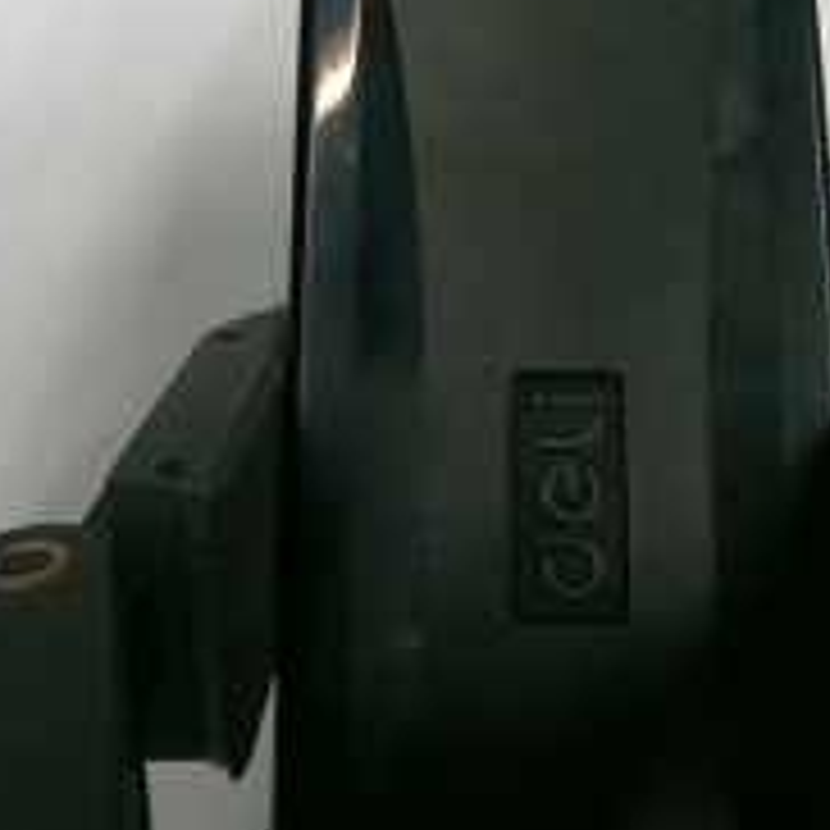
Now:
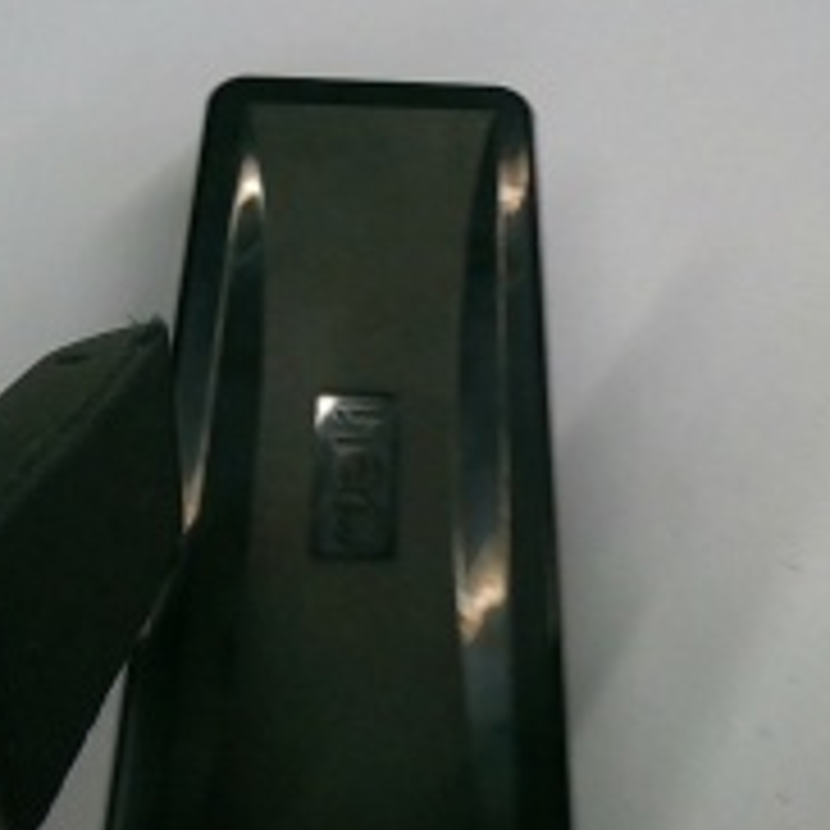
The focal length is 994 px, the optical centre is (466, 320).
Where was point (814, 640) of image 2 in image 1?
hidden
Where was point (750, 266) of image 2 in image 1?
[243, 69]
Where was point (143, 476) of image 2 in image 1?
on the gripper
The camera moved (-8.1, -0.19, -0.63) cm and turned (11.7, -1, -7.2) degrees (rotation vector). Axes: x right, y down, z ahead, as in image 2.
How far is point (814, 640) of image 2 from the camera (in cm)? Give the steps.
Match in image 1: hidden, so can't triangulate
Estimated depth ≈ 14.5 cm
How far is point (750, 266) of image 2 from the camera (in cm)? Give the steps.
Match in image 1: (243, 69)
Lens distortion: small
With the camera's turn undone = (243, 69) rotated by (-11.7, 1, 7.2) degrees = (287, 253)
Disparity in x = 287 − 750 = -463 px
Pixels from centre = 287 − 466 = -179 px
Depth = (focal length × move right − pixels from centre × move ahead) / disparity = (994 × (-8.1) − (-179) × (-0.63)) / (-463) = (-8051.4 − 112.77) / (-463) = -8164.17 / (-463) = 17.6 cm
